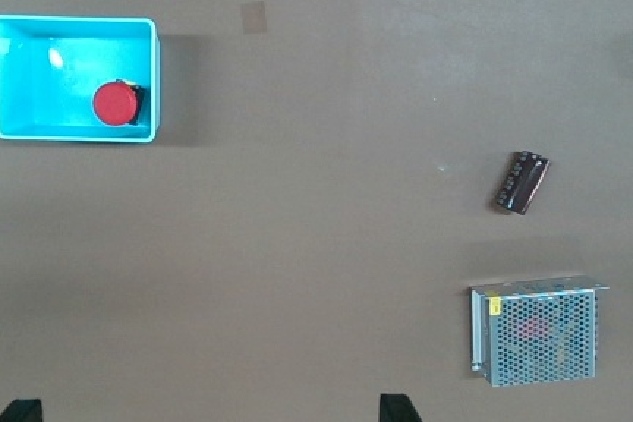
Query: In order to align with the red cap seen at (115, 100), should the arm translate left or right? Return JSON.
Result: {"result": "left"}
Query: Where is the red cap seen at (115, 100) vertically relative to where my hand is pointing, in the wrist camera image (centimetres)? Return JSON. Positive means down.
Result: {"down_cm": -11.6}
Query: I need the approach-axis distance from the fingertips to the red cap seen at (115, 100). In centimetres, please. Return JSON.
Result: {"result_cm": 34.2}
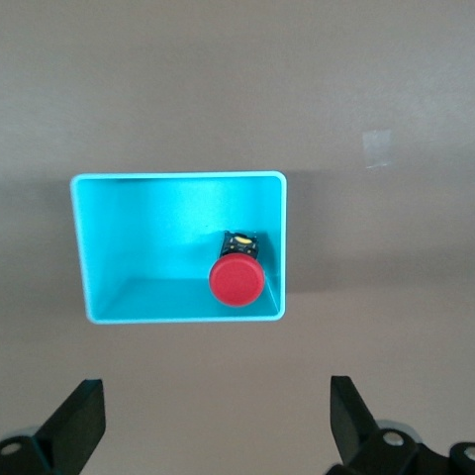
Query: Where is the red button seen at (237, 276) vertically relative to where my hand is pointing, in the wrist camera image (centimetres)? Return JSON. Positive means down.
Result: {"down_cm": -3.0}
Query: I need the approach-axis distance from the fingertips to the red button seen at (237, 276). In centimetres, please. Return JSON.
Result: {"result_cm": 10.1}
